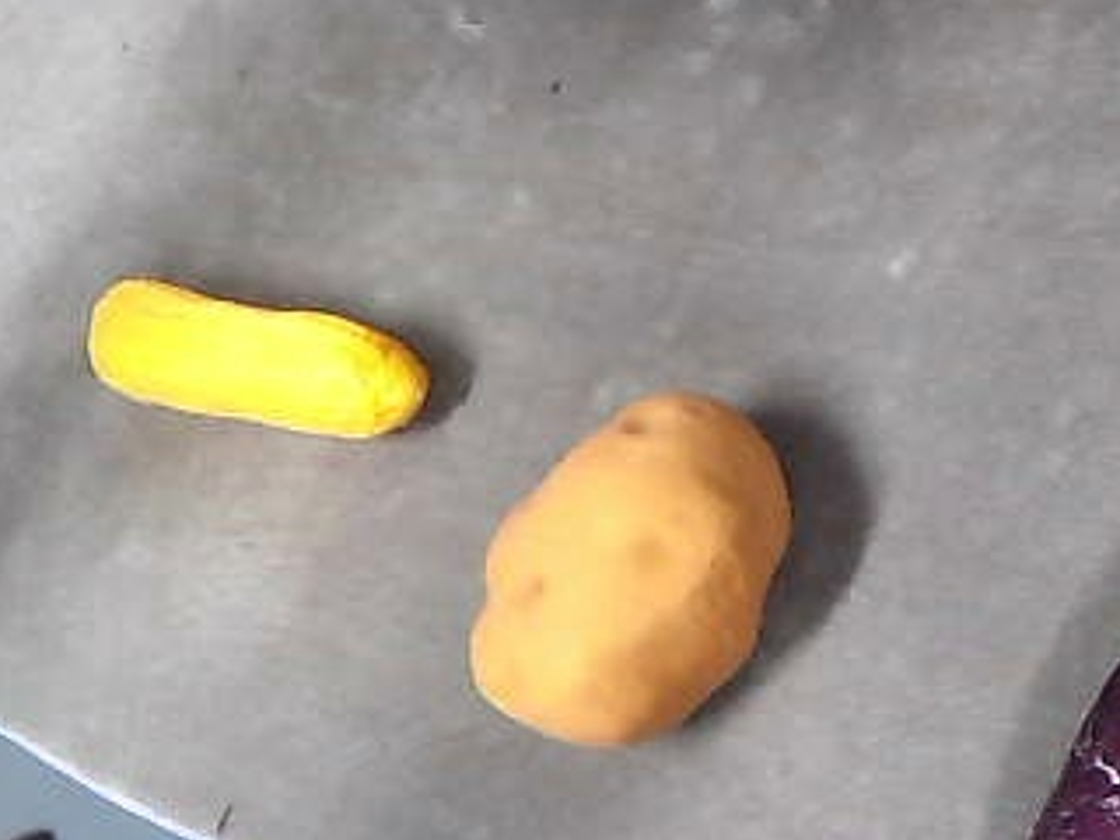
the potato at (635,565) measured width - 66 millimetres.
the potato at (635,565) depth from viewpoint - 360 millimetres.
